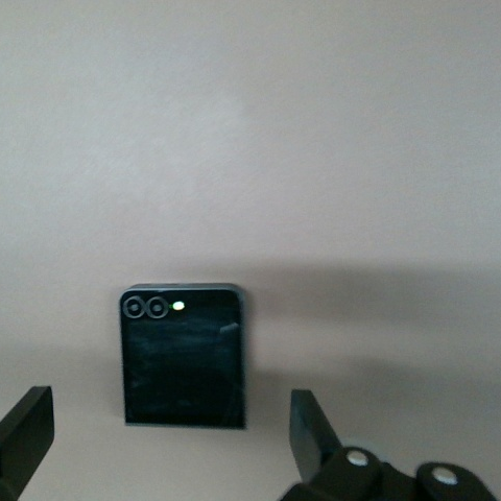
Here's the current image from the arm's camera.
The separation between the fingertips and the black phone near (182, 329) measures 72 millimetres.
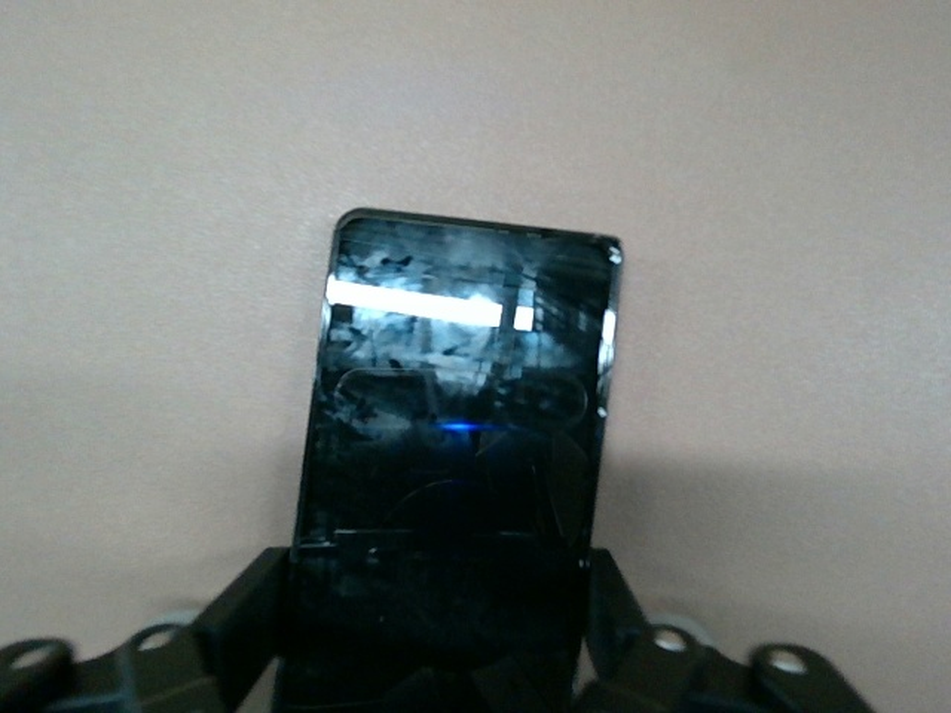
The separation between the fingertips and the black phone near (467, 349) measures 67 millimetres.
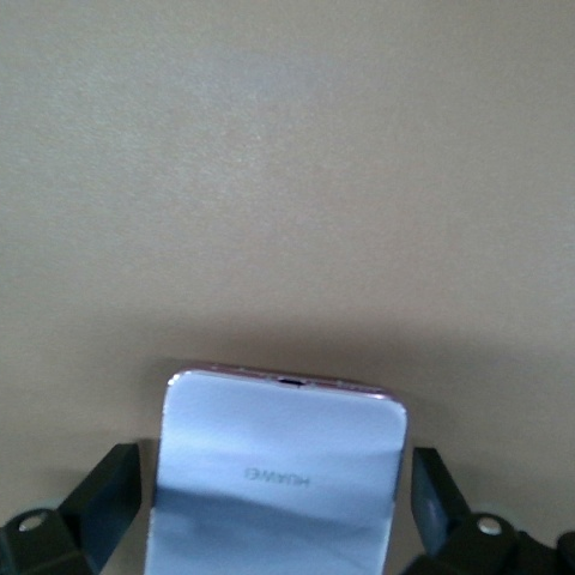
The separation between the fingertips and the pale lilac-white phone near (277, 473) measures 26 millimetres.
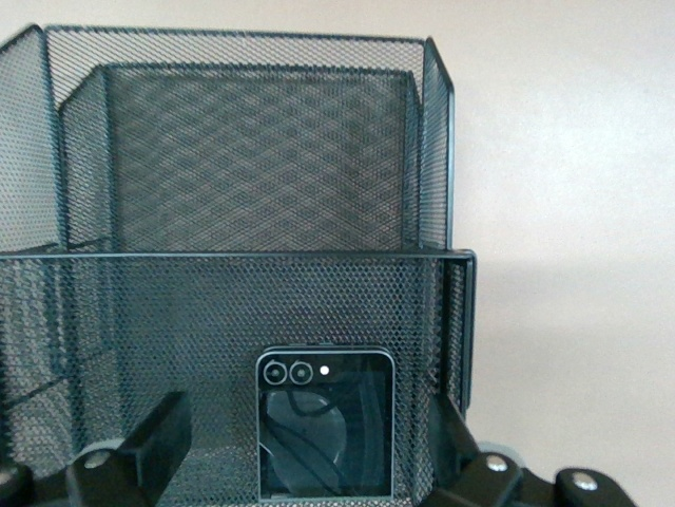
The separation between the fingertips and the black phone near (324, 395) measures 50 millimetres.
